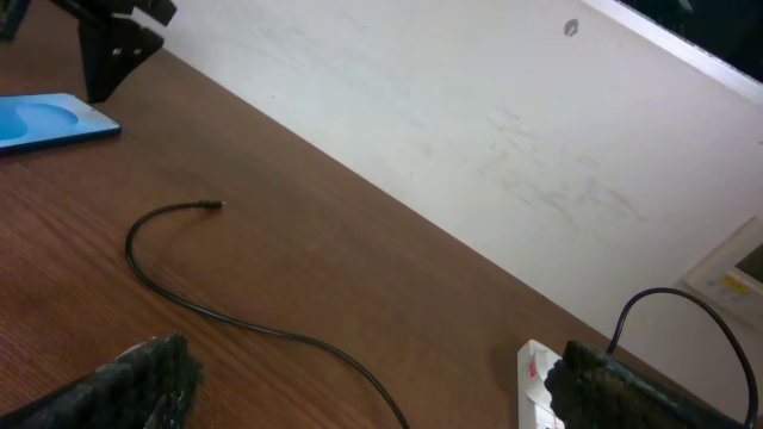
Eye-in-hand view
Exercise: find the lateral displacement from the fingertips to the phone. Measure in centimeters. Tell me briefly.
31.5 centimeters left or so.
With 15 centimeters more along my pointing direction, would I still be short of the phone?
yes
